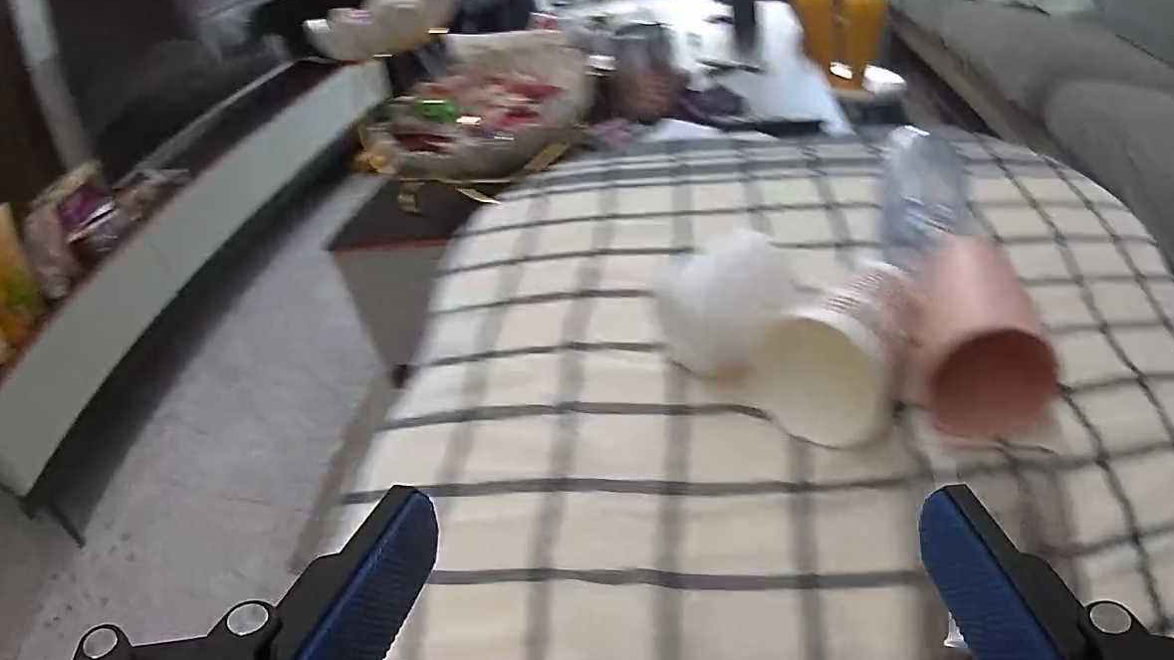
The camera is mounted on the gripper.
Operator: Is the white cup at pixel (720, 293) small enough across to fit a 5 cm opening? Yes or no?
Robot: no
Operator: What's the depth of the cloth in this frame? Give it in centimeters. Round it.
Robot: 27
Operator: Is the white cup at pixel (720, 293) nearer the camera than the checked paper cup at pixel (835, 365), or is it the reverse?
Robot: checked paper cup
